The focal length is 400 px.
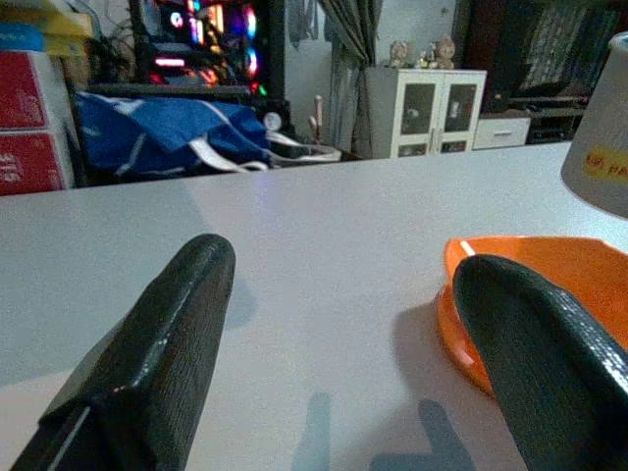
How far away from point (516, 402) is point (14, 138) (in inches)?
27.50

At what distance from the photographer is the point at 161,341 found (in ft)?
0.20

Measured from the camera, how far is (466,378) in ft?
0.90

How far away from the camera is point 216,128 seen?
31.50 inches

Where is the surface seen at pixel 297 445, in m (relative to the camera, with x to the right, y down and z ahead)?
(-0.011, 0.117, 0.224)

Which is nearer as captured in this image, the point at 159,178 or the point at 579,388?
the point at 579,388

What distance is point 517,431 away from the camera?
79 millimetres

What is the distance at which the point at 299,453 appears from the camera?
0.22 m

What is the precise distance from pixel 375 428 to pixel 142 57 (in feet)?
3.71

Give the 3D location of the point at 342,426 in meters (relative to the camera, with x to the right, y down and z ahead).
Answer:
(0.015, 0.112, 0.237)

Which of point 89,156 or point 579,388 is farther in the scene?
point 89,156

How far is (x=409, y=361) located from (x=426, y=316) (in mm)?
60

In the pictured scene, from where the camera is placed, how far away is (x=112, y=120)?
0.70 meters

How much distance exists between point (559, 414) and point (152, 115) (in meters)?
0.78

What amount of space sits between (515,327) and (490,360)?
15 millimetres

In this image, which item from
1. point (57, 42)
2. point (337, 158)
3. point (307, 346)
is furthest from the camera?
point (337, 158)

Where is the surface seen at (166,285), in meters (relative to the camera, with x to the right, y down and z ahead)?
(-0.028, 0.009, 0.074)

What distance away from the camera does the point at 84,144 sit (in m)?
0.71

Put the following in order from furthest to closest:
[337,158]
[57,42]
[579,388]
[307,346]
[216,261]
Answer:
[337,158] > [57,42] > [307,346] > [216,261] > [579,388]

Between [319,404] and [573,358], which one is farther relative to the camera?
[319,404]

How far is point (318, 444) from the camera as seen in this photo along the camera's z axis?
0.23 meters

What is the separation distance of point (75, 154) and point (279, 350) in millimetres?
624

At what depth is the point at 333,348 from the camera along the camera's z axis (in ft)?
0.98
